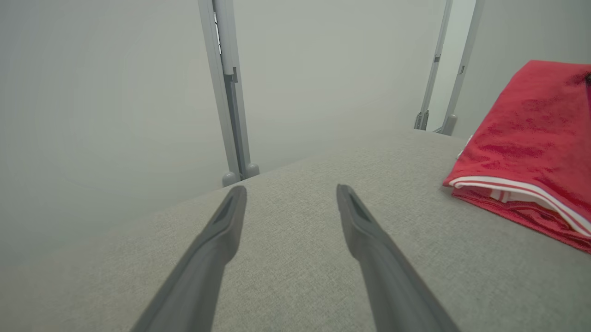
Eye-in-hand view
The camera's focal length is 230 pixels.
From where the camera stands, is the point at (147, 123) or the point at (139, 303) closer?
the point at (139, 303)
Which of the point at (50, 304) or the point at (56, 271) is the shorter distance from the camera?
the point at (50, 304)
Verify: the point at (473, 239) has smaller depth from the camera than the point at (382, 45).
yes
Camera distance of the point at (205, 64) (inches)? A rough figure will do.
approximately 19in
